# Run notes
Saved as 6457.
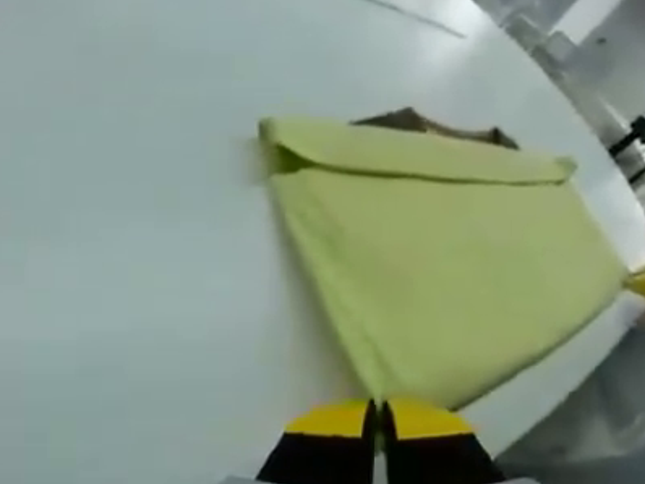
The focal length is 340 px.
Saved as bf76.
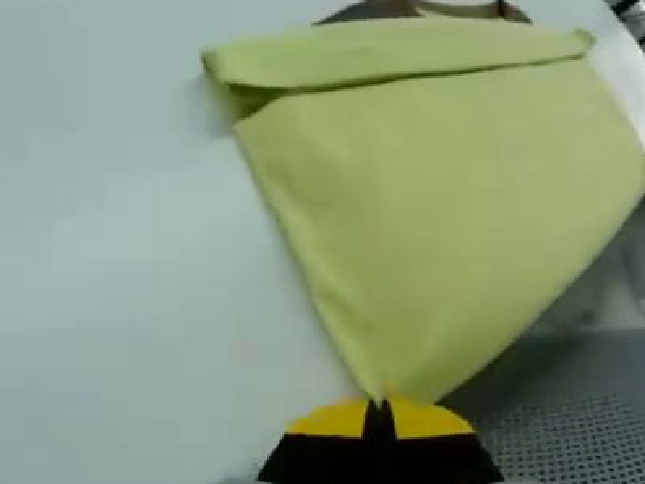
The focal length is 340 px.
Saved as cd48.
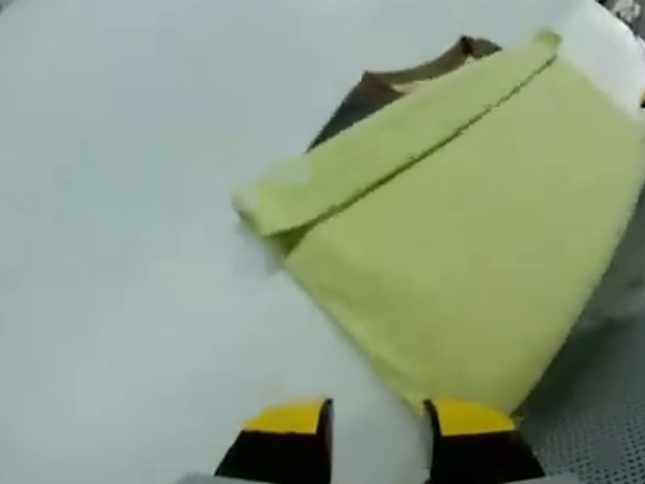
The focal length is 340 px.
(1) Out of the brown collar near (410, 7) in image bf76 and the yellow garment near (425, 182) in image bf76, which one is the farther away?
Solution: the brown collar
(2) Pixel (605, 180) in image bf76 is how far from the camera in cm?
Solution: ~19 cm
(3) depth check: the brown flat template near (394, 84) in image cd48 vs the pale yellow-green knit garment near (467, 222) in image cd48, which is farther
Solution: the brown flat template
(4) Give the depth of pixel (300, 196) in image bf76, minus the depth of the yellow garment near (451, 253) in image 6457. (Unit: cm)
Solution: -6 cm
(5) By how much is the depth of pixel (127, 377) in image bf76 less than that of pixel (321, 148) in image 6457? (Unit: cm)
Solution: 9 cm
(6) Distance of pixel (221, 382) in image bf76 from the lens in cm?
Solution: ~11 cm
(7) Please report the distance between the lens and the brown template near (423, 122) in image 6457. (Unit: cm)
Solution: ~27 cm
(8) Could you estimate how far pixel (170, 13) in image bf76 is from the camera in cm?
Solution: ~14 cm
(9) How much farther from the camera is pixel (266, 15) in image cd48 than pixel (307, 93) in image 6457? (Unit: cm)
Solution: 4 cm
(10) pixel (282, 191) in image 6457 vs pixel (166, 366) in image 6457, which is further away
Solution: pixel (282, 191) in image 6457
